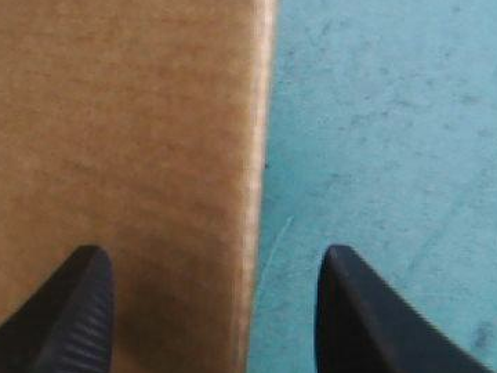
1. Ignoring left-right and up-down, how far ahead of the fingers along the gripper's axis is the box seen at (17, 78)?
60 mm
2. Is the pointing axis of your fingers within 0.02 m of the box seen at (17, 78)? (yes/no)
No
